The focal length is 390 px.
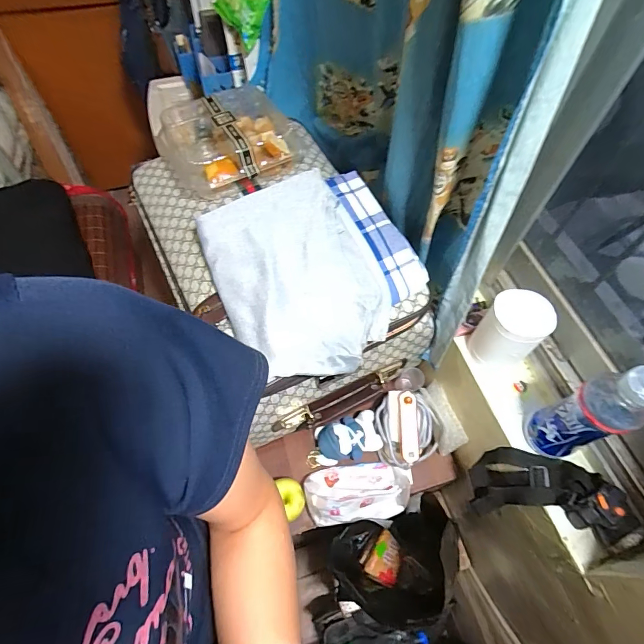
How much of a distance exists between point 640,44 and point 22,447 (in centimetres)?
55.7

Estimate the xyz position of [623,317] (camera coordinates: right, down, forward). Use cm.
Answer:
(51.8, -0.8, 67.8)

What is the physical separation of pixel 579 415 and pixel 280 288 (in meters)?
0.422

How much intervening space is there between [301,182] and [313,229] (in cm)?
8.8

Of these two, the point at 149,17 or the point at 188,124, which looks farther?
the point at 149,17

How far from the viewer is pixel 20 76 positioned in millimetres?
1574

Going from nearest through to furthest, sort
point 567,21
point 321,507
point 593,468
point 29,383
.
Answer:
point 29,383
point 567,21
point 593,468
point 321,507

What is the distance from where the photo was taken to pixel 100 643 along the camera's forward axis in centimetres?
16.4

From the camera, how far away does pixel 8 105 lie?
1522 millimetres

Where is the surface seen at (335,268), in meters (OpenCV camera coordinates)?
(0.020, -0.082, 0.599)

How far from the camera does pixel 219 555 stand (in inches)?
13.48

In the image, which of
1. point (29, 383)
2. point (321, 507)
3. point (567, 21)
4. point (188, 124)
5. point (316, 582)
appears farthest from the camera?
point (316, 582)

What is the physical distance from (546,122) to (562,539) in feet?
1.699

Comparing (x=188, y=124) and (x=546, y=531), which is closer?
(x=546, y=531)

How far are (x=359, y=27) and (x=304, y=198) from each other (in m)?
0.356

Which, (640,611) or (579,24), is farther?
(640,611)

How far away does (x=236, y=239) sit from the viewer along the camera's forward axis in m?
0.605

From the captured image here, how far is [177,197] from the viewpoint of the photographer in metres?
0.723

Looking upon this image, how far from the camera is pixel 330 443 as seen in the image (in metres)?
0.730

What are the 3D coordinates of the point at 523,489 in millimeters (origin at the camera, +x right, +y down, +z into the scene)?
(285, 237, 558)

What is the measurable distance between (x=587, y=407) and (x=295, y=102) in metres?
0.872

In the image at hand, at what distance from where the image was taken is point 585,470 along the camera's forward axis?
1.780ft

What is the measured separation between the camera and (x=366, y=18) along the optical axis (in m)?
0.684
